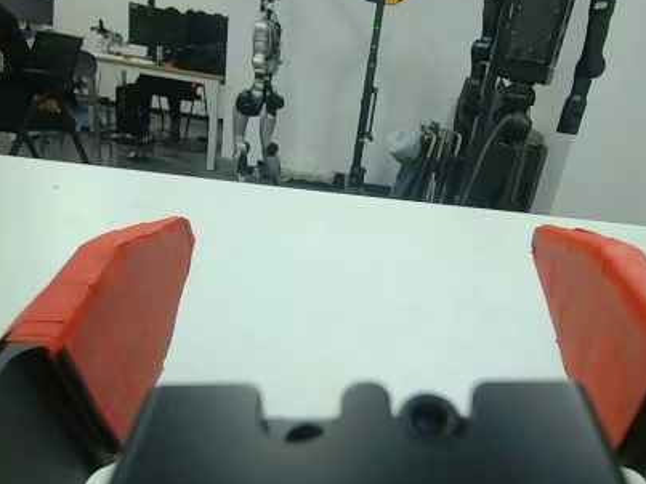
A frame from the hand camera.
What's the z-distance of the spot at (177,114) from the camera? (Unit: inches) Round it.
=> 147
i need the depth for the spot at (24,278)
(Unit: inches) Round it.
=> 13
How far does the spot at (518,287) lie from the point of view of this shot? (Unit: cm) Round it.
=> 43
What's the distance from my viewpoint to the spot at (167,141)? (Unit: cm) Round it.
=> 384
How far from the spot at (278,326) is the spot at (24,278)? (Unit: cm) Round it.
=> 17
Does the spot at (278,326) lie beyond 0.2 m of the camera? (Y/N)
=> Y.
